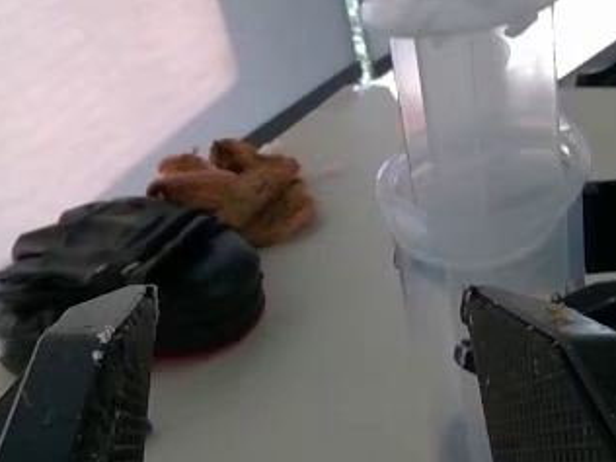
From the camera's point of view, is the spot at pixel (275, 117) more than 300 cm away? no
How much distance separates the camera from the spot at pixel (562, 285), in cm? I'd say 17.2 cm.
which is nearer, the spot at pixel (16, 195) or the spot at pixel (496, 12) Closer: the spot at pixel (496, 12)
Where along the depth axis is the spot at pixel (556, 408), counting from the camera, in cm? 7.9 cm or so.
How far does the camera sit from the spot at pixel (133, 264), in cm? That's 53.6 cm.
